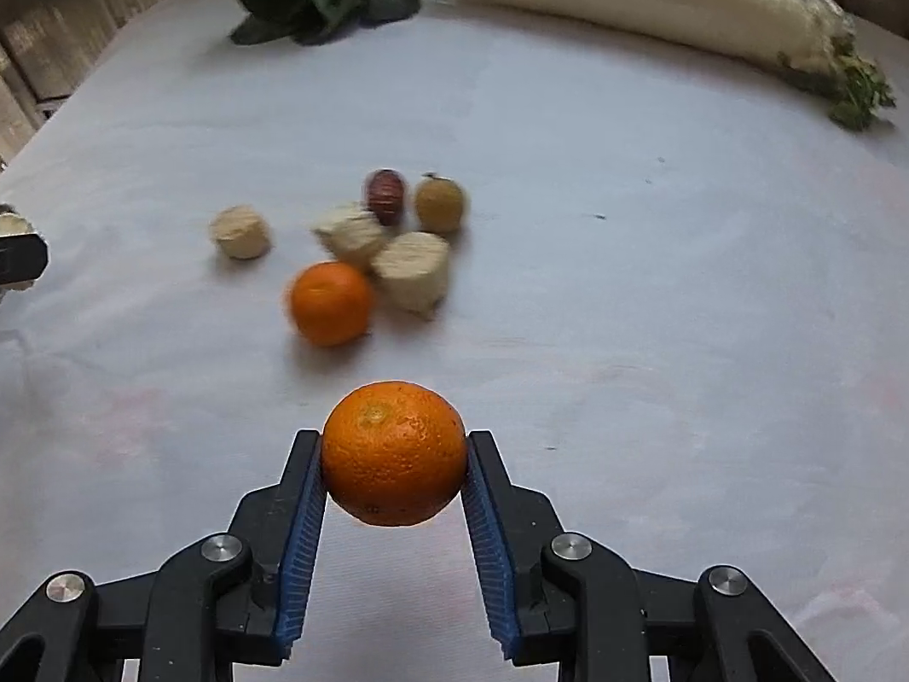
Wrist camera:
**Question:** Tell me the width of the orange at pixel (x=390, y=438) in the real world. (Unit: centimeters)
**Answer:** My estimate is 3.1 centimeters.

